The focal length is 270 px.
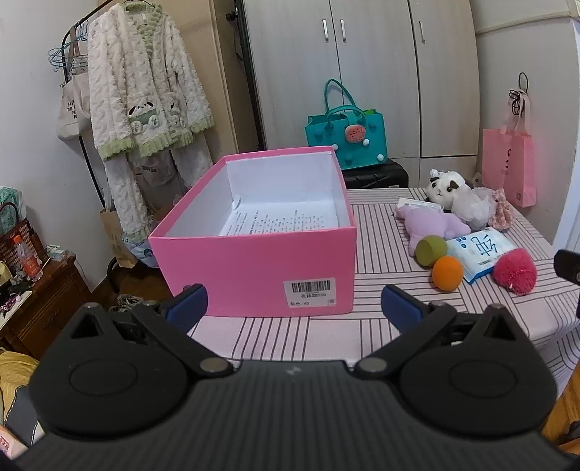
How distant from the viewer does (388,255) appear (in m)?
0.358

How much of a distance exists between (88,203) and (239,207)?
46.87 inches

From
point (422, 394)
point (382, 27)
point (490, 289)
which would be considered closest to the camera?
point (422, 394)

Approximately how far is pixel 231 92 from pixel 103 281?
126.4 cm

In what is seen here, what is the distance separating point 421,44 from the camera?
88.8cm

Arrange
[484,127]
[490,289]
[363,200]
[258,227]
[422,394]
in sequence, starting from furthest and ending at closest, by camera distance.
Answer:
[484,127] > [363,200] > [258,227] > [490,289] > [422,394]

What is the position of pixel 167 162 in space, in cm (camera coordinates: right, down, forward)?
(-65.0, -31.5, 128.6)

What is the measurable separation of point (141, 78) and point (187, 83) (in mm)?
248

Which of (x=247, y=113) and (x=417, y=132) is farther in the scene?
(x=247, y=113)

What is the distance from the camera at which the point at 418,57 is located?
0.923 m

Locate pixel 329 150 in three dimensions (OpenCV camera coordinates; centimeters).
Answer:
(6.7, -12.9, 46.6)

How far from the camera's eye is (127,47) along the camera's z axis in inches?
26.57

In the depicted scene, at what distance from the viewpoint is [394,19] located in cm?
84.3

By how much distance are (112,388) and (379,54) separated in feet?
4.049

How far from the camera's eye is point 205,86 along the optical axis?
3.696 ft

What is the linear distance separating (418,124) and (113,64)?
1253 millimetres

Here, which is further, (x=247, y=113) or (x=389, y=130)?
(x=247, y=113)

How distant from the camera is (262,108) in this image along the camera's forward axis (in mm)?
1078

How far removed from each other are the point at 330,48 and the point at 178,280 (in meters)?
1.067

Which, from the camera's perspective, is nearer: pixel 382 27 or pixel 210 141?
pixel 382 27

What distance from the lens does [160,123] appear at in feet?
2.864

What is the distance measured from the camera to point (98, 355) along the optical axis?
0.053 m

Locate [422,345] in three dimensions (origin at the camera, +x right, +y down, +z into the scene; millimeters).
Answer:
(38, 35, 66)
